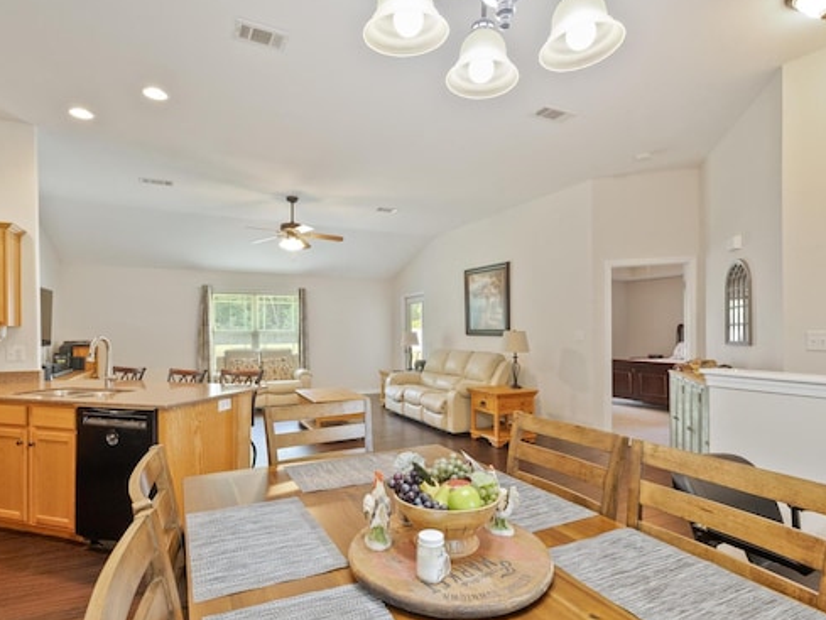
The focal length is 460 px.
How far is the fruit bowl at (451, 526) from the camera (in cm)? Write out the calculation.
Endpoints: (392, 497), (497, 506)
Physical size ≈ 23.5 cm
Size in pixels = √((497 - 392)² + (506 - 497)²) = 105 px
Depth = focal length × physical size / size in pixels = 460 × 23.5 / 105 = 103.0 cm
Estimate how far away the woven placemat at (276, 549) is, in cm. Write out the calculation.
Endpoints: (191, 594), (346, 559)
Physical size ≈ 39.2 cm
Size in pixels = √((346 - 191)² + (594 - 559)²) = 159 px
Depth = focal length × physical size / size in pixels = 460 × 39.2 / 159 = 113.4 cm
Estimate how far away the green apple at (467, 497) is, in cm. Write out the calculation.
Endpoints: (447, 500), (483, 500)
Physical size ≈ 8.0 cm
Size in pixels = 483 - 447 = 36 px
Depth = focal length × physical size / size in pixels = 460 × 8.0 / 36 = 102.2 cm
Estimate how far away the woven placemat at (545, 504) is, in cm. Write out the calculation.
Endpoints: (498, 474), (594, 515)
Physical size ≈ 30.9 cm
Size in pixels = √((594 - 498)² + (515 - 474)²) = 104 px
Depth = focal length × physical size / size in pixels = 460 × 30.9 / 104 = 136.7 cm
